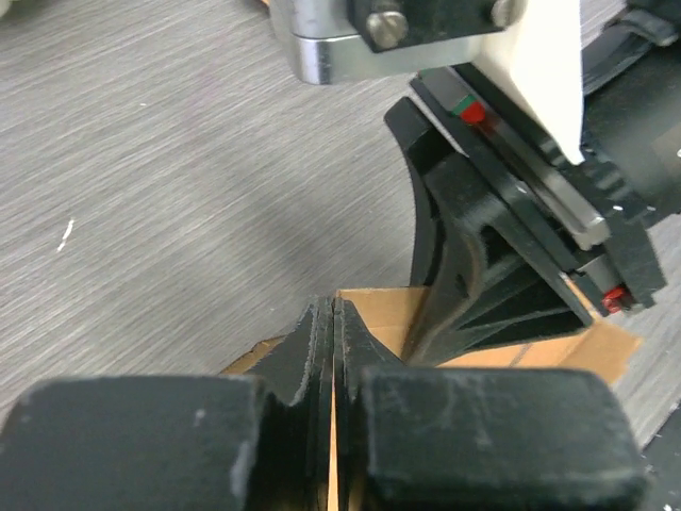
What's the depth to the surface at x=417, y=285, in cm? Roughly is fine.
17 centimeters.
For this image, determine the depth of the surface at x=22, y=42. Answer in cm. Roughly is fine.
31 centimeters.
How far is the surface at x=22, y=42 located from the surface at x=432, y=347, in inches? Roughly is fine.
14 inches.
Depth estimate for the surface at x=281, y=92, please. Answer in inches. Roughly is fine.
13 inches.
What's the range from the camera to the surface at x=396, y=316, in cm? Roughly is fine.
17 centimeters.
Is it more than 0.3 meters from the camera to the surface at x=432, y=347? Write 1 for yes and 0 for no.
0
